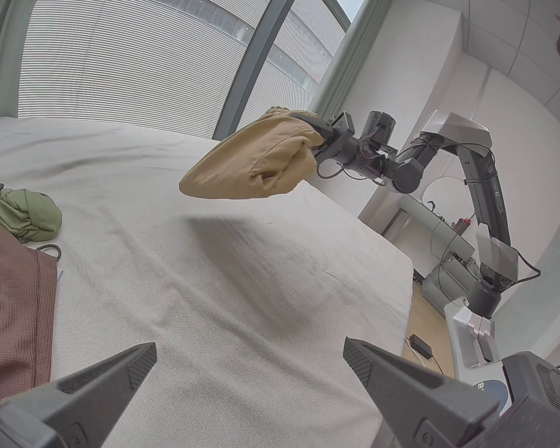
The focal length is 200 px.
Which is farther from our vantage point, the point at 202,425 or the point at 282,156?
the point at 282,156

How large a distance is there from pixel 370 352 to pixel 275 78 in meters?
1.84

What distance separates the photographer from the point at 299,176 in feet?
0.90

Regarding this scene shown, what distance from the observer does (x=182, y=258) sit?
0.29 metres

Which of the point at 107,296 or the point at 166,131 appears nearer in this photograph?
the point at 107,296

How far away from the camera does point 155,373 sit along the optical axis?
14.0 centimetres

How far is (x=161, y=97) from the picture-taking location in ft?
3.27

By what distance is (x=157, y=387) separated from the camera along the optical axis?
0.427 feet

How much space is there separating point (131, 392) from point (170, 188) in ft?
1.59

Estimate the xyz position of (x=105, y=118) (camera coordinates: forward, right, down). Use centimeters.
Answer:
(79.6, -93.8, -63.1)

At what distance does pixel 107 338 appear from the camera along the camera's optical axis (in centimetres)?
13.8

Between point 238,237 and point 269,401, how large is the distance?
31.3 cm

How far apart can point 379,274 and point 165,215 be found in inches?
26.43

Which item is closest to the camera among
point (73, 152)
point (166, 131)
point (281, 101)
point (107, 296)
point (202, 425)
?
point (202, 425)

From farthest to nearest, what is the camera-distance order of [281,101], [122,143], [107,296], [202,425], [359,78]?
[359,78], [281,101], [122,143], [107,296], [202,425]

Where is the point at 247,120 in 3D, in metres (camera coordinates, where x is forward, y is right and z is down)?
(1.500, -0.239, -0.834)

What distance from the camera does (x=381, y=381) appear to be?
0.207 ft

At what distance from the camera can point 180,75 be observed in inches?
39.60

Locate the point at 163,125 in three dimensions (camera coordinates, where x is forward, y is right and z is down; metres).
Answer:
(1.104, -0.735, -0.667)

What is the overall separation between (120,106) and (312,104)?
160.2cm

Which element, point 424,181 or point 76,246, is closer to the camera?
point 76,246

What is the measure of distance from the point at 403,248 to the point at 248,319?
2.79 m

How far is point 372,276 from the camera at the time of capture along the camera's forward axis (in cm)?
60.7
